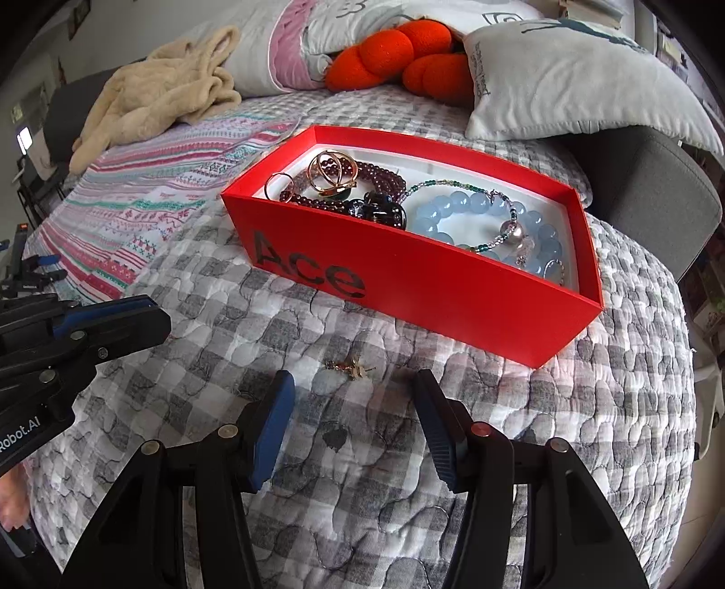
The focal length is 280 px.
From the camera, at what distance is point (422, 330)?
0.454ft

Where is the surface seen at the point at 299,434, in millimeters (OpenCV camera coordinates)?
(-24, 56, 110)

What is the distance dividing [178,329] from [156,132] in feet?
2.485

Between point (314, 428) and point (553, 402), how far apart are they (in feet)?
0.384

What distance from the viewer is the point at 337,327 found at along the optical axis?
142mm

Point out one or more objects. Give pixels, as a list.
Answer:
- pale blue bead bracelet (480, 206)
- beige garment (168, 90)
- dark red bead strand (380, 176)

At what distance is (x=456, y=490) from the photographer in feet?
0.204

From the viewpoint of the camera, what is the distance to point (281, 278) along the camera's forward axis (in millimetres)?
165

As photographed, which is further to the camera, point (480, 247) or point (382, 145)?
point (382, 145)

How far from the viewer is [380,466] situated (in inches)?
3.98

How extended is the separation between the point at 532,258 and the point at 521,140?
353mm

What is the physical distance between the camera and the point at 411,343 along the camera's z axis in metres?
0.136

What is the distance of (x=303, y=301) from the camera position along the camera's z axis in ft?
0.500

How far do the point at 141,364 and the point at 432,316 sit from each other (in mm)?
167

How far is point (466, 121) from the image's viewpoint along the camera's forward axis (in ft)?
1.205

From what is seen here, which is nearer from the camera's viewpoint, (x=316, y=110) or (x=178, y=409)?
(x=178, y=409)

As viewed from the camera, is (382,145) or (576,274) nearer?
(576,274)

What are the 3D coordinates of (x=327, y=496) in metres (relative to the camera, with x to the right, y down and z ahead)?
(-0.011, 0.078, 0.094)
